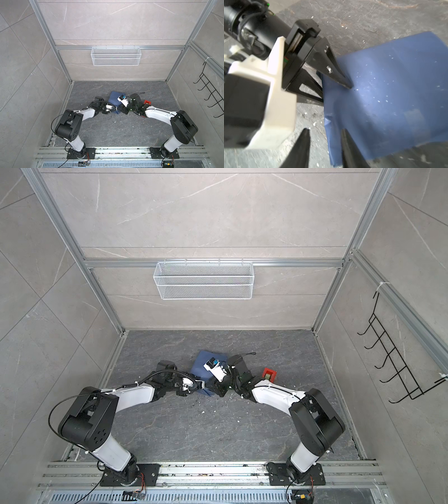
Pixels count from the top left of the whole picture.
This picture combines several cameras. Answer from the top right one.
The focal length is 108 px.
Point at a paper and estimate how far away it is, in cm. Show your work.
Location: (403, 91)
Edge pixels: (391, 40), (412, 146)
Apparent size = √((412 − 391)² + (146 − 40)²) = 108 px
Real size ≈ 14.6 cm
Depth = focal length × real size ÷ apparent size = 108 × 14.6 ÷ 108 = 14.6 cm
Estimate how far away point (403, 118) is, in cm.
12.8
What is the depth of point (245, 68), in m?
0.073
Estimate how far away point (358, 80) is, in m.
0.164
